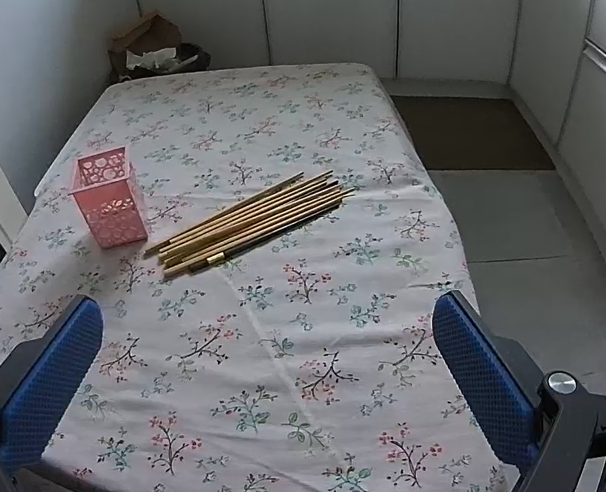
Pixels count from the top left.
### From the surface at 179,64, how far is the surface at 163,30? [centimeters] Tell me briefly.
The distance from the surface at 179,64 to the surface at 163,30 is 17.3 cm.

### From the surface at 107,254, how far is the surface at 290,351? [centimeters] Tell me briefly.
The distance from the surface at 107,254 to the surface at 290,351 is 26.4 cm.

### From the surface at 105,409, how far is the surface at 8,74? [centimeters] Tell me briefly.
The distance from the surface at 105,409 to the surface at 8,74 is 64.5 cm.

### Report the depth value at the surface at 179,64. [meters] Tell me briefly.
In this image, the depth of the surface at 179,64 is roughly 0.894 m.

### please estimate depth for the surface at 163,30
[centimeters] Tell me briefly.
Along the camera's viewing axis, the surface at 163,30 is 95.5 cm out.

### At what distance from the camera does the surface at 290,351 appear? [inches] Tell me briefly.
The surface at 290,351 appears at a camera distance of 15.0 in.

